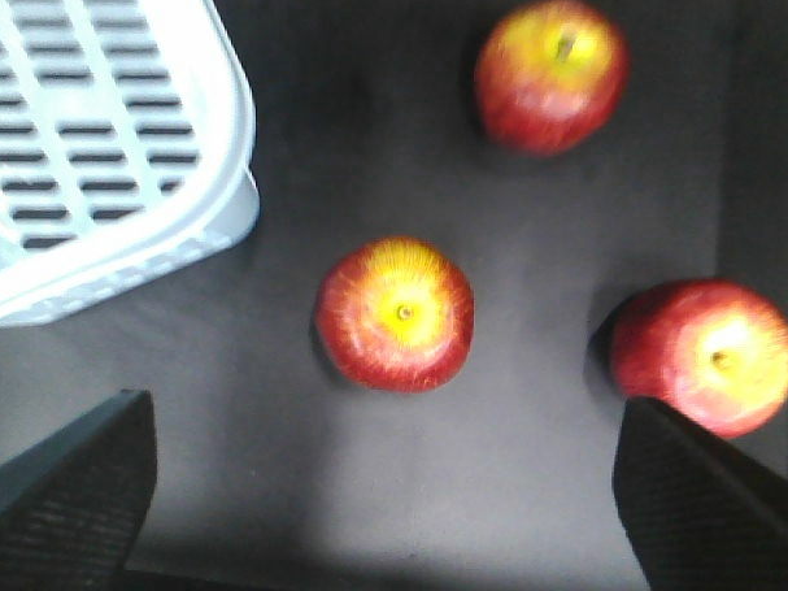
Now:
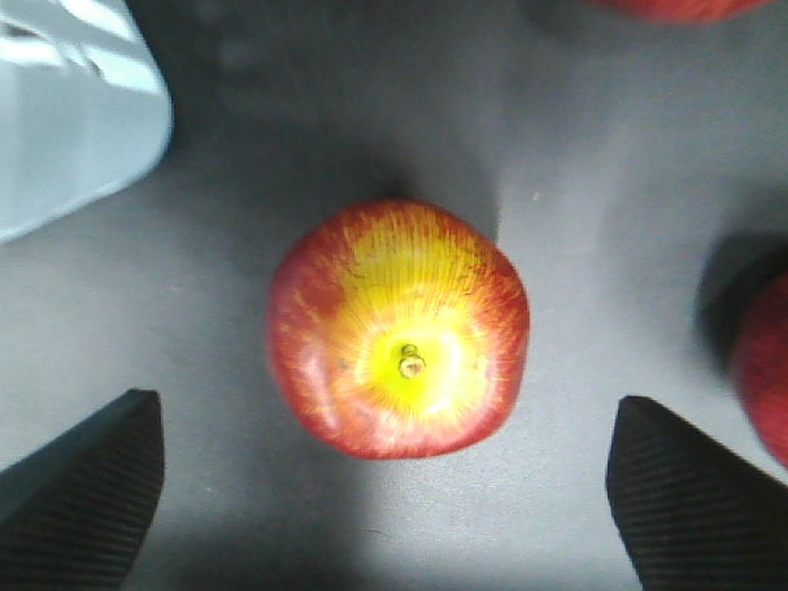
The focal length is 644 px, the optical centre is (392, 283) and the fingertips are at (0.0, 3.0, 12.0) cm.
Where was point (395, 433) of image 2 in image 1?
[395, 353]
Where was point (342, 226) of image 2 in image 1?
[365, 244]
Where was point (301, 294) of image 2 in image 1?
[343, 273]
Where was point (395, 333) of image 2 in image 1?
[396, 293]
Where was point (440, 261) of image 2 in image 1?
[421, 256]
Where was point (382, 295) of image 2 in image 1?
[389, 271]
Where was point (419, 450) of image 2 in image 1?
[409, 370]
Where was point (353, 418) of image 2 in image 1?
[371, 341]
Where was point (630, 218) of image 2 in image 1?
[538, 276]
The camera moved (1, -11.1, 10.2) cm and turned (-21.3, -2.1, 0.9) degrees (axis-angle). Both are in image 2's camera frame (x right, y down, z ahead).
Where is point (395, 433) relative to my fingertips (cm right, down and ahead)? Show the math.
Same point in image 1: (395, 353)
Lens distortion: small
Without the rotation = (395, 353) rotated by (21.3, 2.1, -0.9) degrees = (419, 109)
Disparity in y = 109 - 433 = -324 px
Pixels from centre = 109 - 283 = -174 px
Depth = (focal length * move down - pixels from centre * move ahead) / disparity = (644 * (-11.1) - (-174) * 10.2) / (-324) = (-7148.4 - (-1774.8)) / (-324) = -5373.6 / (-324) = 16.6 cm
Right of the camera = (x - centre x) * depth / focal length = (395 - 392) * 16.6 / 644 = 0.1 cm
Down from the camera = (y - centre y) * depth / focal length = (433 - 283) * 16.6 / 644 = 3.9 cm
Offset = (right, down, depth) - fingertips = (0.1, 3.9, 16.6) - (0.0, 3.0, 12.0) = (0.1, 0.9, 4.6) cm
Would the fingertips close on that exact spot? no
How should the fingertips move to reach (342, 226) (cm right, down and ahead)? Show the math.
Same point in image 1: (365, 244)
Lens distortion: small
Without the rotation = (365, 244) rotated by (21.3, 2.1, -0.9) degrees = (385, -14)
Disparity in y = -14 - 226 = -240 px
Pixels from centre = -14 - 283 = -297 px
Depth = (focal length * move down - pixels from centre * move ahead) / disparity = (644 * (-11.1) - (-297) * 10.2) / (-240) = (-7148.4 - (-3029.4)) / (-240) = -4119 / (-240) = 17.2 cm
Right of the camera = (x - centre x) * depth / focal length = (342 - 392) * 17.2 / 644 = -1.3 cm
Down from the camera = (y - centre y) * depth / focal length = (226 - 283) * 17.2 / 644 = -1.5 cm
Offset = (right, down, depth) - fingertips = (-1.3, -1.5, 17.2) - (0.0, 3.0, 12.0) = (-1.3, -4.5, 5.2) cm
Would the fingertips close on that exact spot? no
